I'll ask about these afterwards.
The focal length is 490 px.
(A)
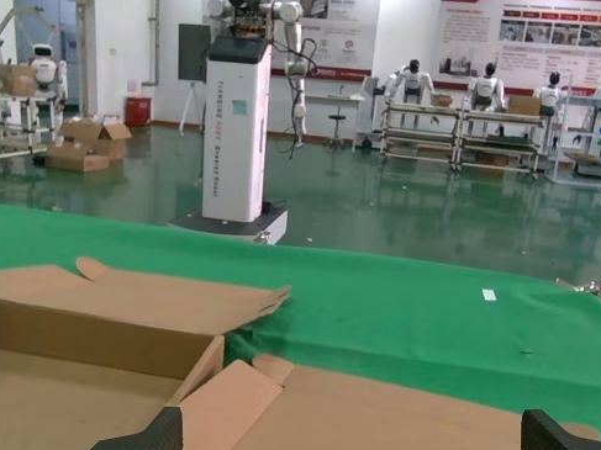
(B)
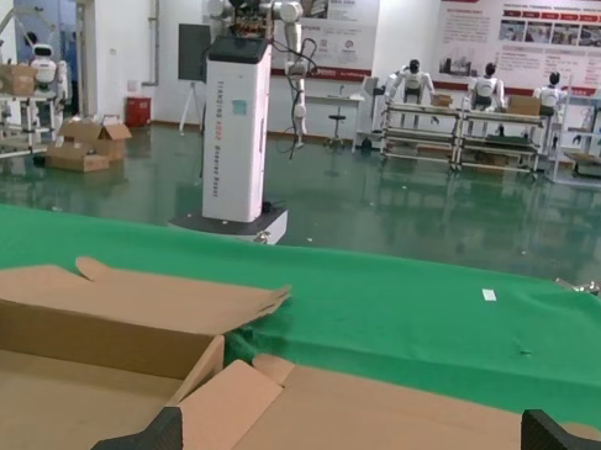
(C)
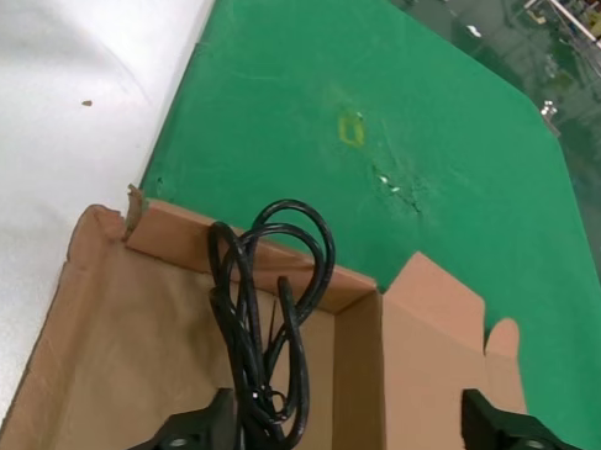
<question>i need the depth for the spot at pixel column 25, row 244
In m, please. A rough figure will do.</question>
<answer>0.3 meters.</answer>
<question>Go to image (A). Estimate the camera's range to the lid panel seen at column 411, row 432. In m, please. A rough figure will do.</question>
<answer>0.4 meters.</answer>
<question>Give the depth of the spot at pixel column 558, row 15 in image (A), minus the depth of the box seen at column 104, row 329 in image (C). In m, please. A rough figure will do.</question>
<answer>5.4 meters.</answer>
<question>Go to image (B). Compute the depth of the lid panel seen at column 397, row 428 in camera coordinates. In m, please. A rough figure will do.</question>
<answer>0.4 meters.</answer>
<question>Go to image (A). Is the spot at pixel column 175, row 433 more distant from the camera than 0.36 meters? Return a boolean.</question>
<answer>False</answer>
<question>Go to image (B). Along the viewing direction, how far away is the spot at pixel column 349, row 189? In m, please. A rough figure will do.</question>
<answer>4.6 meters.</answer>
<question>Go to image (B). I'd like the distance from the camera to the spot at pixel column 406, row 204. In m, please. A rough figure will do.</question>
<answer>4.2 meters.</answer>
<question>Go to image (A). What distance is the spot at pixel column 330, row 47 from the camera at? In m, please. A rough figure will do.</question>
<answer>6.3 meters.</answer>
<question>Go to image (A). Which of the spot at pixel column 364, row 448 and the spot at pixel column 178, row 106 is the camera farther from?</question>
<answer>The spot at pixel column 178, row 106.</answer>
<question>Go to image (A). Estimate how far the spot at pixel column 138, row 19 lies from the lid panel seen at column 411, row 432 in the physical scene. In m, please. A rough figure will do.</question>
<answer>7.3 meters.</answer>
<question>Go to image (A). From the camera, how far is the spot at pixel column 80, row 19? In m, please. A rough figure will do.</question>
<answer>6.0 meters.</answer>
